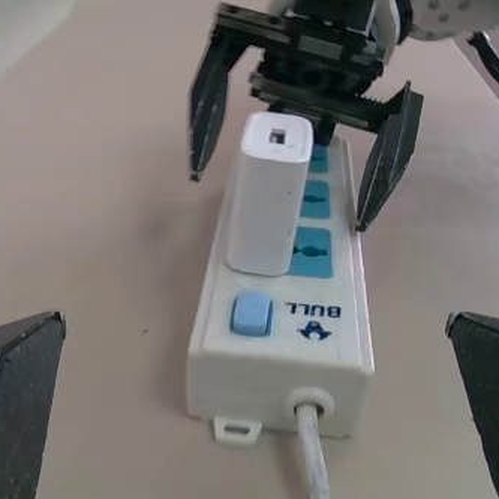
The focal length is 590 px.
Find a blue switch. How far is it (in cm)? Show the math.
Location: (252, 306)
Edges: (233, 314), (270, 314)
Size in the image = 270 - 233 = 37 px
Actual size ≈ 1.2 cm
Depth = focal length × actual size / size in the image = 590 × 1.2 / 37 = 19.1 cm
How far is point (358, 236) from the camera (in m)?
0.23
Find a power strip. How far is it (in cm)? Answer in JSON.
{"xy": [279, 343], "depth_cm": 18.0}
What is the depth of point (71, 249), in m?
0.28
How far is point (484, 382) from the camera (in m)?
0.09
